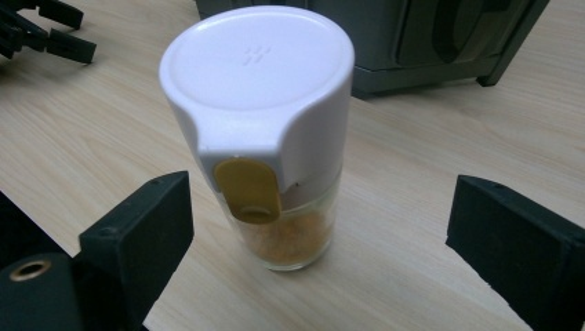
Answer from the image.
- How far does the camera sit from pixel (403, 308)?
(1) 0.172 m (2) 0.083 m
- 1
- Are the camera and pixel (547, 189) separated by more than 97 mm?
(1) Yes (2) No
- 1
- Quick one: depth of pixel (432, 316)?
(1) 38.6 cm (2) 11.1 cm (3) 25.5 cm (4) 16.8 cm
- 4
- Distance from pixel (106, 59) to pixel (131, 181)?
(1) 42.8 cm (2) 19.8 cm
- 2
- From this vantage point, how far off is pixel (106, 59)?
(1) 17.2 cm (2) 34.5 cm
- 2
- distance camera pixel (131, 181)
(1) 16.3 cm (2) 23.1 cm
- 2
